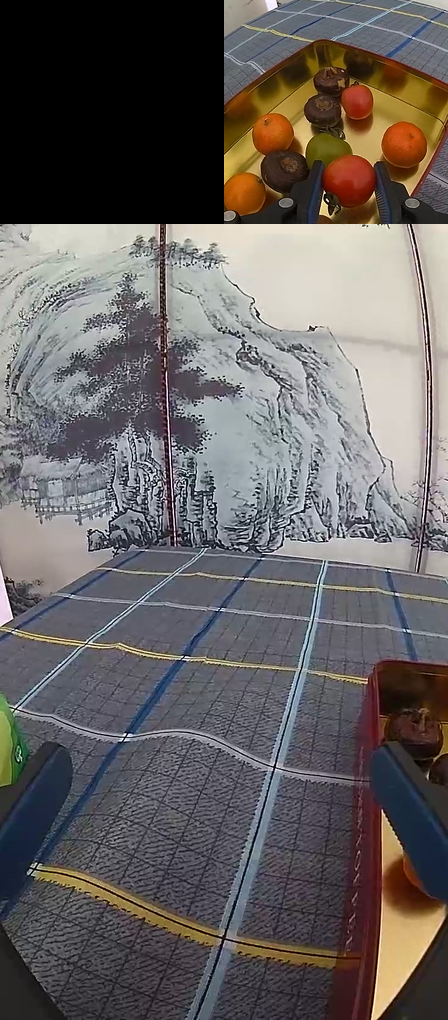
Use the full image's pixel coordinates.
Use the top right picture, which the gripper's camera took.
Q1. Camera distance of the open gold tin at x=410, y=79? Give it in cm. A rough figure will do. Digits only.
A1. 18

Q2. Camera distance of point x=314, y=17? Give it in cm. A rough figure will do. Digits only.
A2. 42

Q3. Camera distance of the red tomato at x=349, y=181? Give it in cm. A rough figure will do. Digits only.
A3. 10

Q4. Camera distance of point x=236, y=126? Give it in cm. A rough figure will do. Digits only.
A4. 19

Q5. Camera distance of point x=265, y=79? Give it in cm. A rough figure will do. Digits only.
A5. 20

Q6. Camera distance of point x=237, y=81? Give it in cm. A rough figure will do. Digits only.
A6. 26

